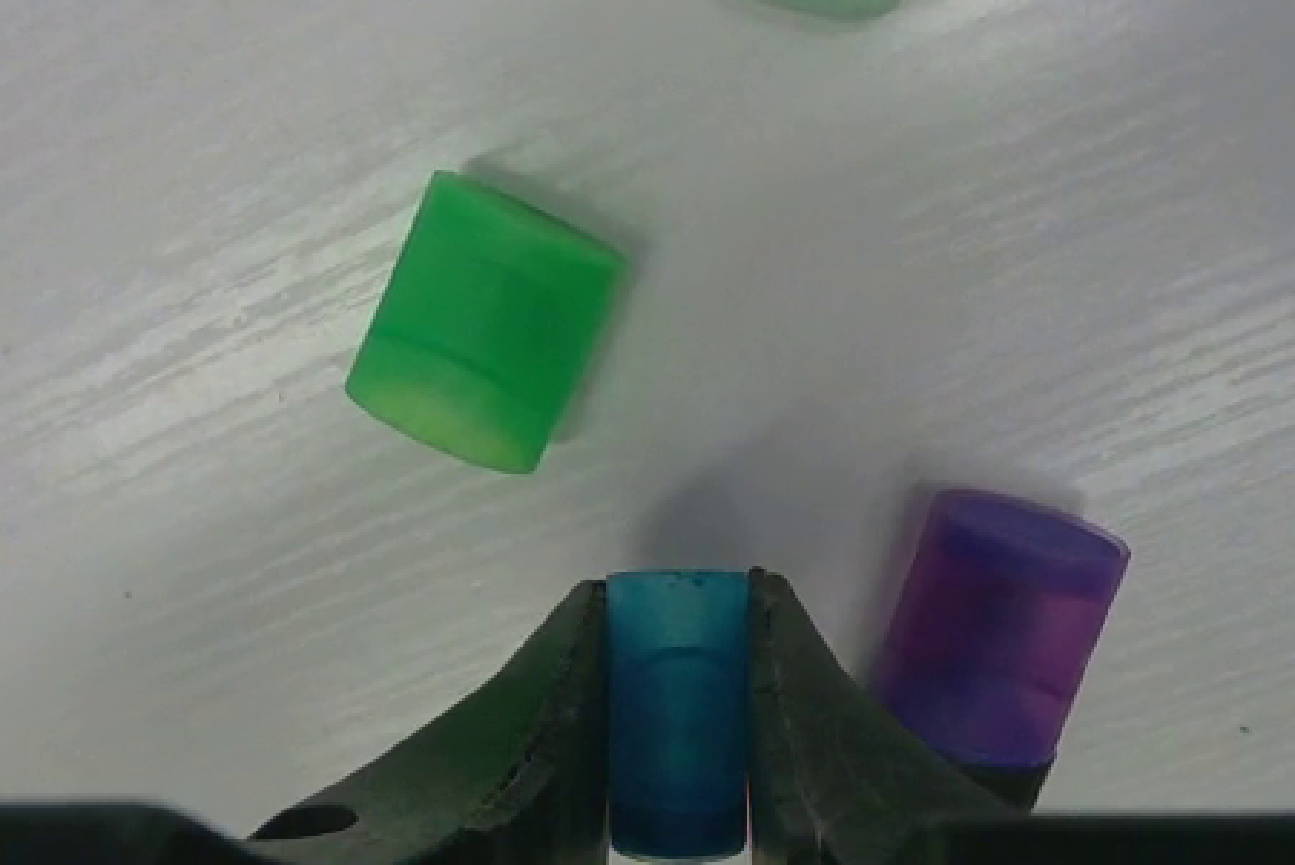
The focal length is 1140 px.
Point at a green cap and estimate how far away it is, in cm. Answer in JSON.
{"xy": [498, 300], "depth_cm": 13.6}
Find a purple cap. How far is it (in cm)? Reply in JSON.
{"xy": [1009, 587], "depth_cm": 14.3}
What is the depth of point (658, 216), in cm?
14.4
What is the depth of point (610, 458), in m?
0.155
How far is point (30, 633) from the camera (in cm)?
16.7
